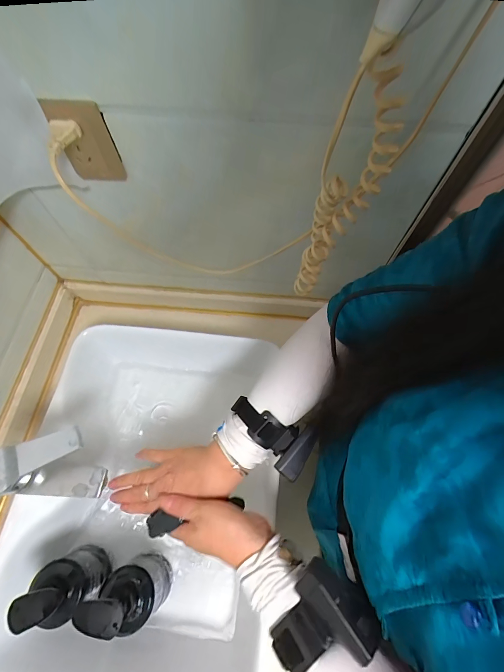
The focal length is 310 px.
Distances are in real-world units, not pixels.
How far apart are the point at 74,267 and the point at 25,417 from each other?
30.4 centimetres

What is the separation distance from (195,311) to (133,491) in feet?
1.292

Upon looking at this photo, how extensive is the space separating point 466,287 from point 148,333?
46.0 centimetres

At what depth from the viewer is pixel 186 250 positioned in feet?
1.717

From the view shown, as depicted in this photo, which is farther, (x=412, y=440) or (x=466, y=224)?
(x=466, y=224)

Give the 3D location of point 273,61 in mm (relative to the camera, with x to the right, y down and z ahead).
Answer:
(21, -270, 304)

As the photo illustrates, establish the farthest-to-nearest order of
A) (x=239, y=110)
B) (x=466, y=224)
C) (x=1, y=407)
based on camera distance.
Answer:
(x=1, y=407)
(x=239, y=110)
(x=466, y=224)

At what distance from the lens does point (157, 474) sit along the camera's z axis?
1.278ft

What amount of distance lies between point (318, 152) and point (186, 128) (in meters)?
0.149

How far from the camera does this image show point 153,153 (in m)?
0.374

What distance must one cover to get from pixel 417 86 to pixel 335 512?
0.414 metres

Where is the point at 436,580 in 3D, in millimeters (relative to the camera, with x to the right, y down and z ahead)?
(103, 136, 173)

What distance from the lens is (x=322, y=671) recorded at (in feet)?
0.803

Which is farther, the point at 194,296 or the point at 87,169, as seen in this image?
the point at 194,296

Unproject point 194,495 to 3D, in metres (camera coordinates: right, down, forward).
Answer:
(-0.067, 0.186, 0.362)

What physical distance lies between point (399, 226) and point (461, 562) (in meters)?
0.403

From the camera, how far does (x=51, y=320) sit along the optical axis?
25.55 inches

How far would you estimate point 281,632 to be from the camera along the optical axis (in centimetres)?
26.6

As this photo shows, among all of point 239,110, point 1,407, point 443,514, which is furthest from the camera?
point 1,407

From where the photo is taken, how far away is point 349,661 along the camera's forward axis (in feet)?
0.795

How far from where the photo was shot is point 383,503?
210 millimetres

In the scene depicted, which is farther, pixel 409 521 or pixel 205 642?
pixel 205 642

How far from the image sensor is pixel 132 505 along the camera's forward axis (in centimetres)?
39.8
